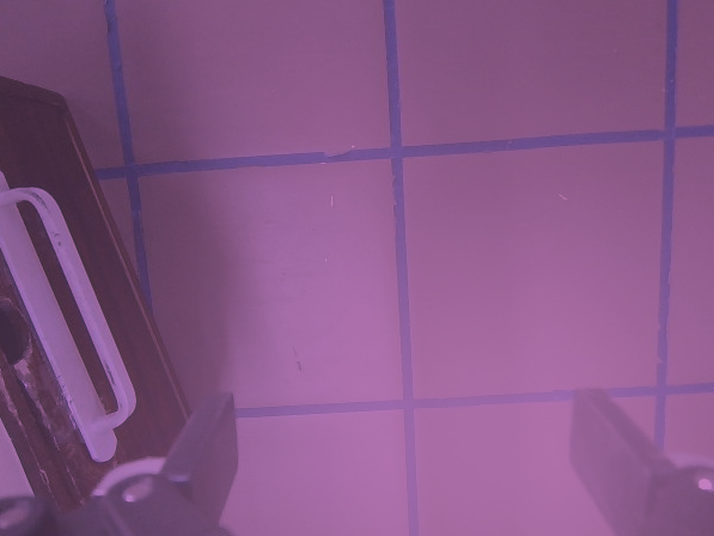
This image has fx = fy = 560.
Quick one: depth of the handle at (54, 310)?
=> 36.5 cm
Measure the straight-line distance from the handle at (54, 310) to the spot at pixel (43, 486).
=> 10.8 cm
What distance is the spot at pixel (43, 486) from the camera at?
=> 32.3 cm
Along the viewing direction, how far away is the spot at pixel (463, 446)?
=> 54.0 cm
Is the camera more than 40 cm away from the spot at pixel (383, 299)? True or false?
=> true
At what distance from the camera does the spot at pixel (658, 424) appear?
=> 53.0 cm
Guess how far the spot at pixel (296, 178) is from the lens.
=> 50.0 cm
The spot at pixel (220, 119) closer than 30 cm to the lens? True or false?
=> false
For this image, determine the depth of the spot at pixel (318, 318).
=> 52.2 cm
